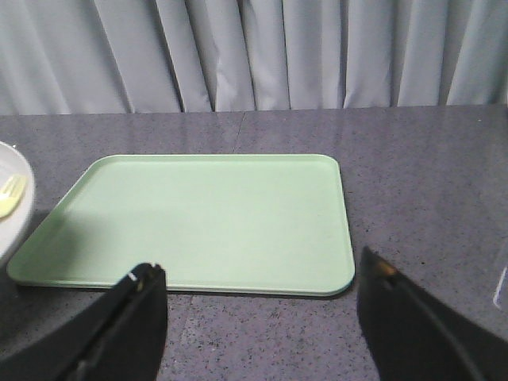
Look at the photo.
[request] In photo terms, if a rope tied to the fork at pixel [13, 192] is pulled leftwards, does the fork at pixel [13, 192] move toward the centre or away from the centre?
[reply] Away from the centre
[request] Could the gripper sweep through the whole left half of the photo and hit the fork at pixel [13, 192]?
[reply] Yes
